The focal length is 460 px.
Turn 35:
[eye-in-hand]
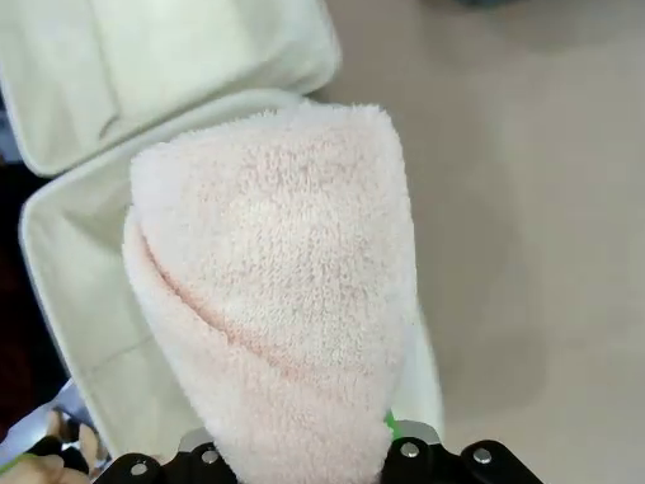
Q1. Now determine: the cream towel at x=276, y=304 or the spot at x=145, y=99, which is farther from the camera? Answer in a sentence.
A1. The farther one is the spot at x=145, y=99.

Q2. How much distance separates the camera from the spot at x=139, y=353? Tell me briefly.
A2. Roughly 346 mm.

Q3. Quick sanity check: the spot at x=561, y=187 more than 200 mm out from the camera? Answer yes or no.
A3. yes

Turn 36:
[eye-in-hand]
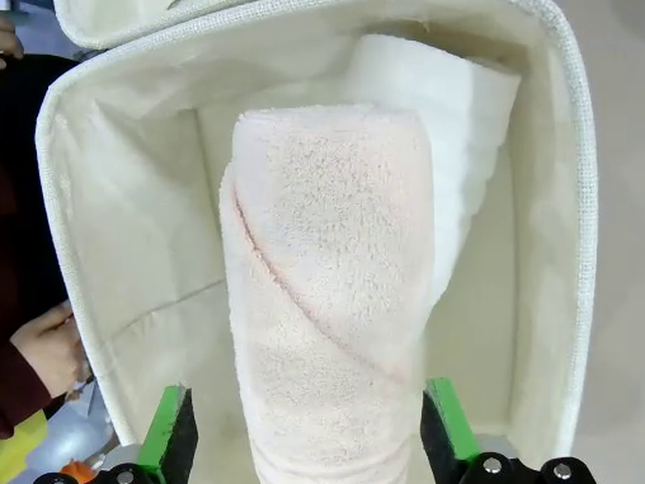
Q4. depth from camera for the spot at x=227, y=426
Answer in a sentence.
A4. I'd say 312 mm.

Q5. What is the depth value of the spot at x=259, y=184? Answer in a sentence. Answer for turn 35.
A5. The spot at x=259, y=184 sits about 84 mm away.

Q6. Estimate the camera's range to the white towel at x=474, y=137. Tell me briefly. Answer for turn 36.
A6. Roughly 195 mm.

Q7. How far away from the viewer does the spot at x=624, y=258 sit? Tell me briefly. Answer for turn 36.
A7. Close to 249 mm.

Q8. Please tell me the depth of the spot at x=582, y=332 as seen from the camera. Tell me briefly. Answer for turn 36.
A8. Looks like 139 mm.

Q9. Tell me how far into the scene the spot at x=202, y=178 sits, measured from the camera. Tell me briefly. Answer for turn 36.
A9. Maybe 292 mm.

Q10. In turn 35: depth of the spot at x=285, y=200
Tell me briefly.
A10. Roughly 84 mm.

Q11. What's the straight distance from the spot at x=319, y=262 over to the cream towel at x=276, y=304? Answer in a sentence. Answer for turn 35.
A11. It comes to 11 mm.

